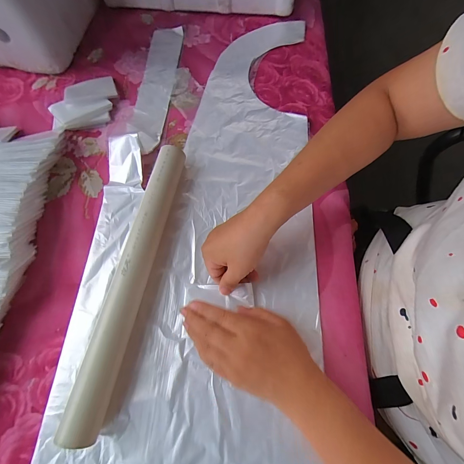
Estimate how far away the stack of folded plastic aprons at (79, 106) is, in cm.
43.3
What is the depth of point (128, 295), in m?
0.297
